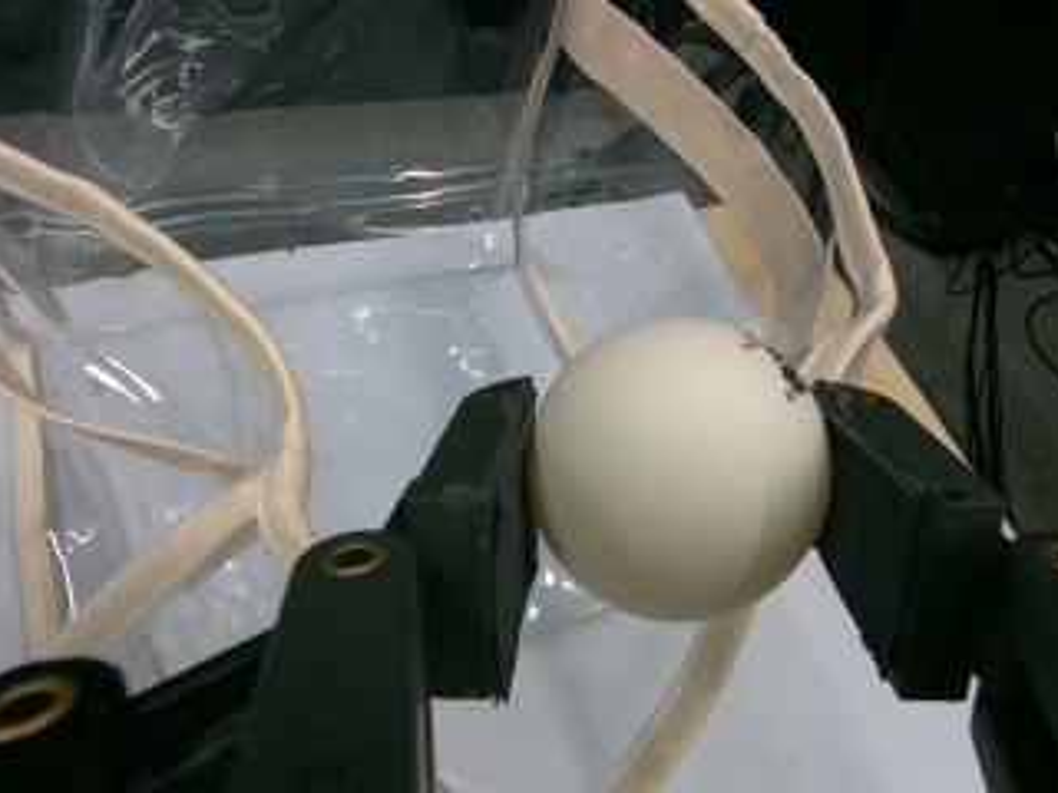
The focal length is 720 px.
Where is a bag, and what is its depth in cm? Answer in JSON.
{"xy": [494, 206], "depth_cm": 42.6}
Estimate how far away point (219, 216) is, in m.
0.378
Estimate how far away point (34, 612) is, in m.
0.267
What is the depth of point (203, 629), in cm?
28.1
